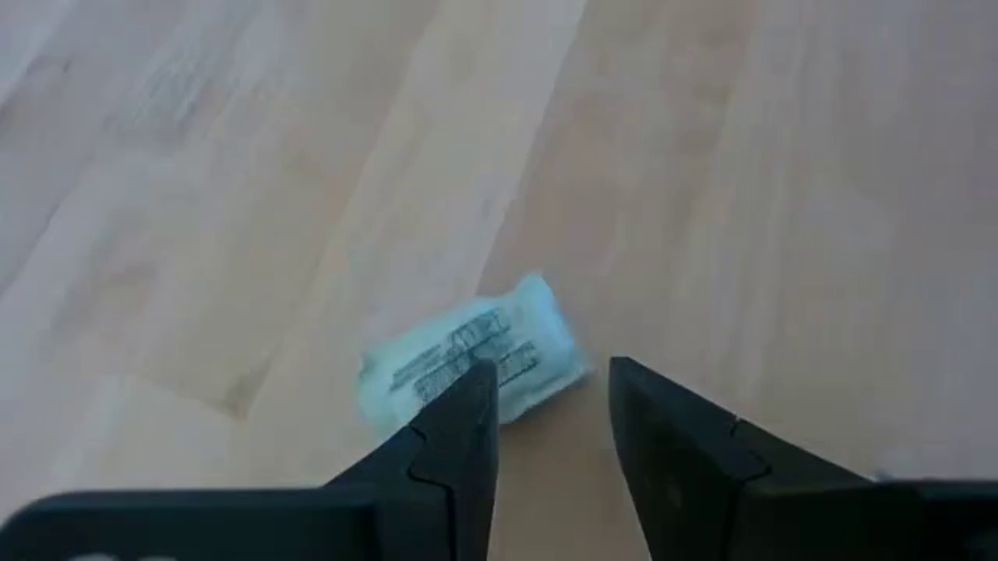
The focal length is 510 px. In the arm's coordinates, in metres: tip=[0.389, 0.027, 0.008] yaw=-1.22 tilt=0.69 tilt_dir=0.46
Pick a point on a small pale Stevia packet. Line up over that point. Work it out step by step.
Small pale Stevia packet: pixel (507, 329)
Spot straight below the gripper: (550, 378)
Gap right in the picture ~ -0.010 m
Gap up in the picture ~ 0.012 m
Picture right, in the arm's axes = (cos(yaw), sin(yaw)) = (cos(-1.22), sin(-1.22)) = (0.344, -0.939)
Picture up, in the arm's axes = (-sin(yaw), cos(yaw)) = (0.939, 0.344)
Move = gap right * picture right + gap up * picture up = -0.010 * (0.344, -0.939) + 0.012 * (0.939, 0.344) = (0.008, 0.014) m
New position = tip + move = (0.389, 0.027) + (0.008, 0.014) = (0.397, 0.041) m
Length of the move = sqrt(0.008**2 + 0.014**2) = 0.016 m
Already lined up (within 0.02 m)? 0.016 < 0.02, so yes
